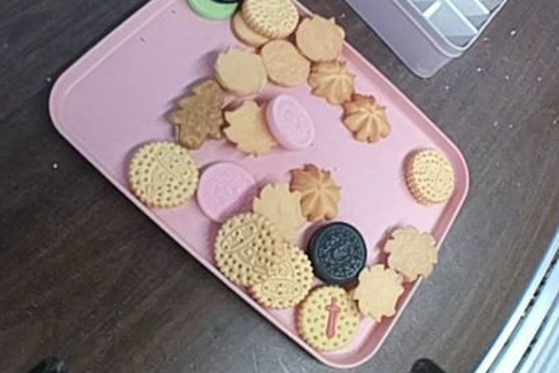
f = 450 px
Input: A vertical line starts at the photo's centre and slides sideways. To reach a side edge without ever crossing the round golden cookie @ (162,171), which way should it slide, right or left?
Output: right
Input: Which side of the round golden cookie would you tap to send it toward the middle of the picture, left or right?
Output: left
